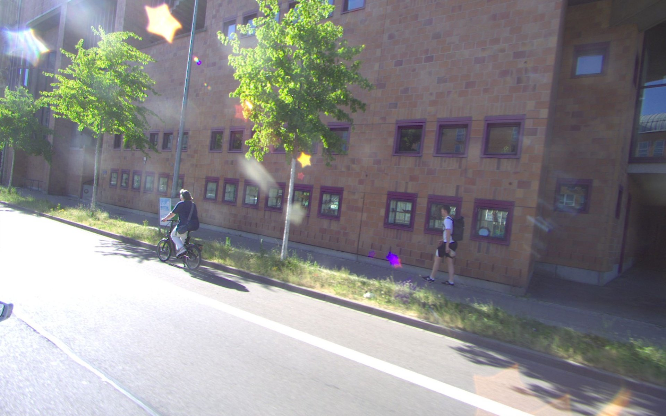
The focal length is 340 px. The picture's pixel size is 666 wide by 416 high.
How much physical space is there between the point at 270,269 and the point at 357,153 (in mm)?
4592

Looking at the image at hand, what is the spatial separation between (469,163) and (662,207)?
24.9 metres

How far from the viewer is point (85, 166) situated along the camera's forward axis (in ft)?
68.8

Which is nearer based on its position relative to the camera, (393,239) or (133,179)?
(393,239)

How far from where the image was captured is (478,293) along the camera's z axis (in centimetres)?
788

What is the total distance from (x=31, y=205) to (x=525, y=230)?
64.9ft

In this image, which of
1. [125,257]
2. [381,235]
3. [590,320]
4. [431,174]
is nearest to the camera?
[590,320]

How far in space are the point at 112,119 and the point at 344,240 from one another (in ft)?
34.3

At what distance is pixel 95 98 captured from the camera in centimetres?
1236

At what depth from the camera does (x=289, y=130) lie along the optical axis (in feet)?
24.7

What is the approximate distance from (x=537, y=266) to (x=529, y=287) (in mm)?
2382

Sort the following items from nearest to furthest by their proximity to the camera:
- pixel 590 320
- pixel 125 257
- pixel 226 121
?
pixel 590 320 → pixel 125 257 → pixel 226 121

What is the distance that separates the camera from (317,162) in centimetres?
1131

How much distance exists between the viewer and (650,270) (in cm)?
1423

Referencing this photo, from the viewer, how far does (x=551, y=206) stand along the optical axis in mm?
10778

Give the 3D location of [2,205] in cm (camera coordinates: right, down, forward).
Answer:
(-1554, -56, 1603)

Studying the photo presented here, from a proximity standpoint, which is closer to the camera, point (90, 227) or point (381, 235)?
point (381, 235)

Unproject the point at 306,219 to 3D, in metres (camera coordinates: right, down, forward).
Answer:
(-0.95, 0.07, 11.47)

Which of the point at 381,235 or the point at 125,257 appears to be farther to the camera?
the point at 381,235

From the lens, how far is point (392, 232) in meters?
9.76

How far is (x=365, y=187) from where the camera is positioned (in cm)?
1031

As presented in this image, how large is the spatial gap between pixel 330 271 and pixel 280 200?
16.6 feet

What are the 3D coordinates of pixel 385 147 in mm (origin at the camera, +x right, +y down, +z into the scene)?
(1502, -1962, 9988)
